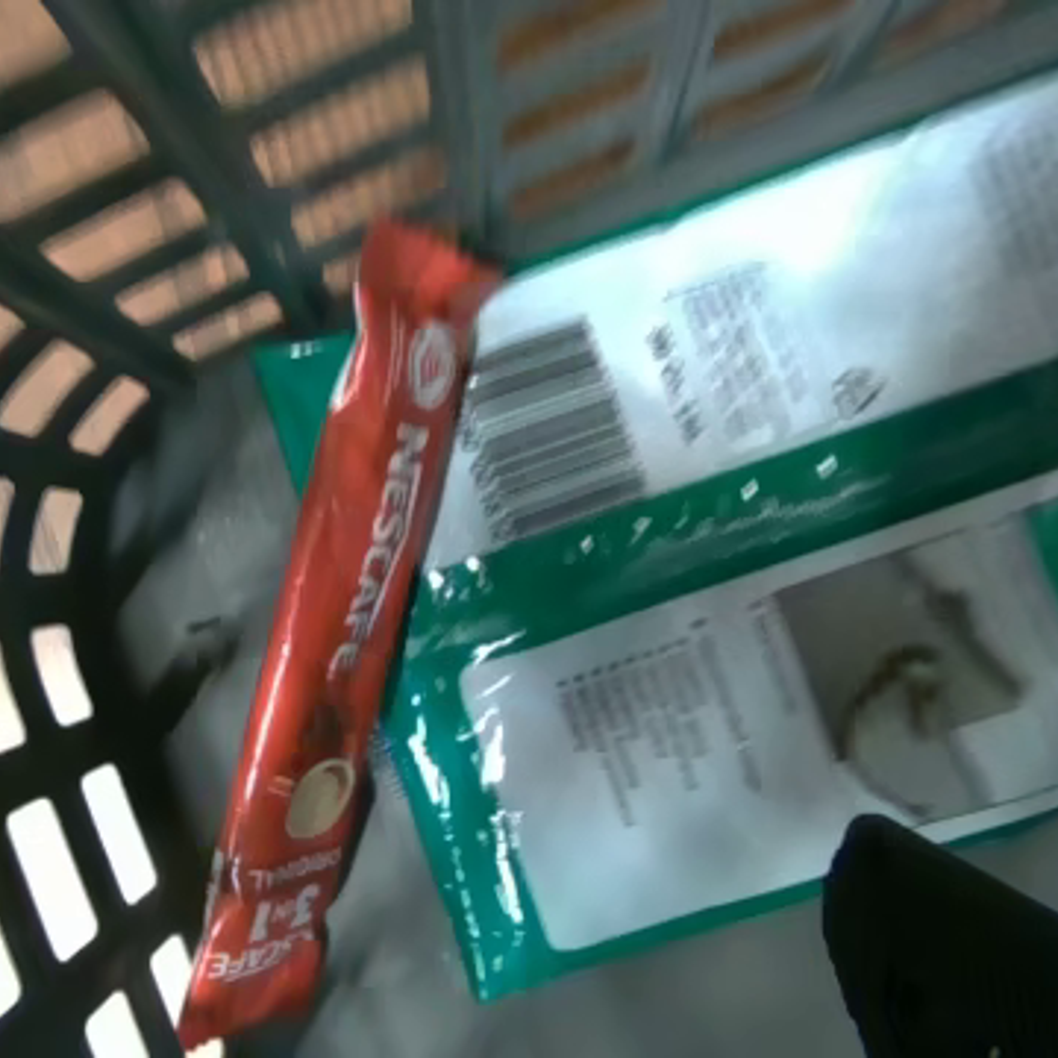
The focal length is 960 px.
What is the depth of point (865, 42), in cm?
16.4
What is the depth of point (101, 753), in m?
0.18
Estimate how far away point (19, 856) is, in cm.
15.2
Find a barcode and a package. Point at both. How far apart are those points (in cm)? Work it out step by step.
Barcode: pixel (545, 430), depth ≈ 19.1 cm
Package: pixel (877, 556), depth ≈ 18.3 cm
Difference across the image ≈ 6.8 cm
Depth difference = 19.1 - 18.3 = 0.8 cm
Total distance = sqrt(difference across the image^2 + depth difference^2) = sqrt(6.8^2 + 0.8^2) = 6.8 cm
